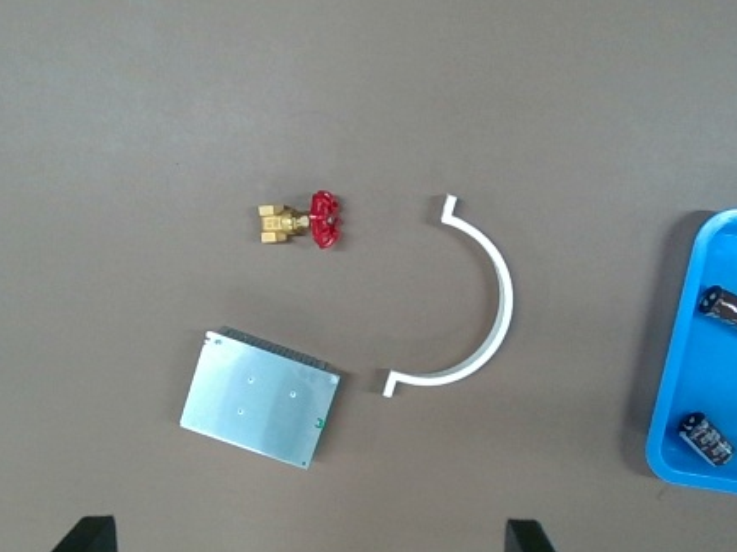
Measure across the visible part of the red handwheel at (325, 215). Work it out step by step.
Actual span: about 5.0 cm
Edge pixels: (325, 191), (325, 247)
Span in pixels = 247 - 191 = 56 px
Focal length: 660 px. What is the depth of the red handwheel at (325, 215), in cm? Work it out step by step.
Depth = focal length * actual span / span in pixels = 660 * 5.0 / 56 = 58.9 cm
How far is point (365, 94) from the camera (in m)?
0.607
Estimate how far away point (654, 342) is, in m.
0.632
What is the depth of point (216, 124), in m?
0.617
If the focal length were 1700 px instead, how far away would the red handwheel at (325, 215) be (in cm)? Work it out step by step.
Depth = focal length * actual span / span in pixels = 1700 * 5.0 / 56 = 151.8 cm
